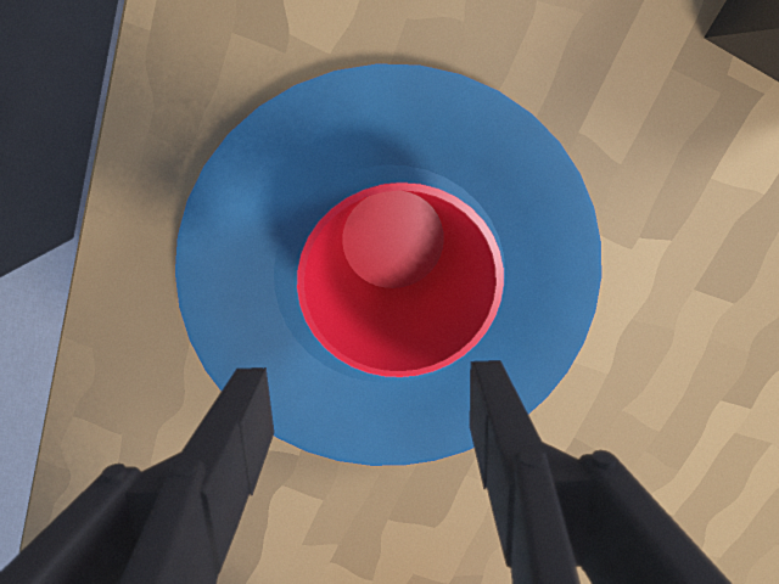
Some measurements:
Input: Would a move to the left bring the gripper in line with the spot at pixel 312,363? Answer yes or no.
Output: Yes.
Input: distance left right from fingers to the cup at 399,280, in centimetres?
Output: 1.1 cm to the right to line up with the cup at 399,280.
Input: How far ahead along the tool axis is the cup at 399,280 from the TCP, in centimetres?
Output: 15.1 cm.
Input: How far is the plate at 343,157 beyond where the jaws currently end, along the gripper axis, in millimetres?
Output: 151 mm along the approach axis.
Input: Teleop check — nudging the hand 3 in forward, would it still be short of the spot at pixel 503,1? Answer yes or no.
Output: Yes.
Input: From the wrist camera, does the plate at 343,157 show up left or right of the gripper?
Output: I'm going with left.
